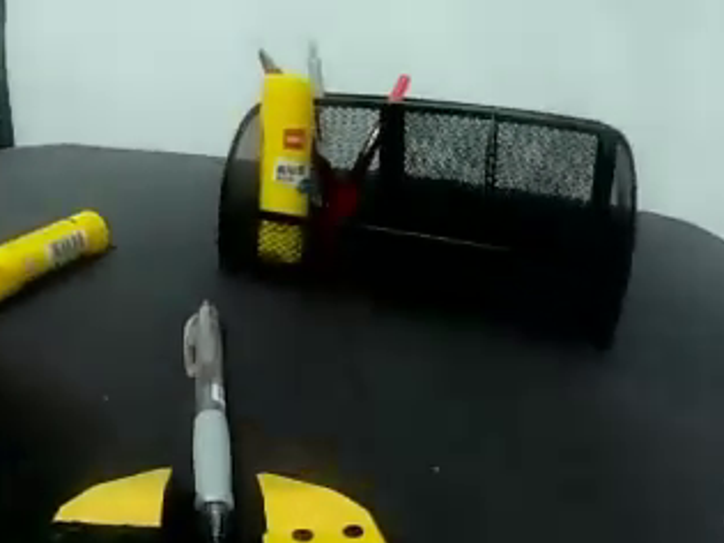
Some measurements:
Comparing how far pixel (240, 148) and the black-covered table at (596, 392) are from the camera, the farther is pixel (240, 148).
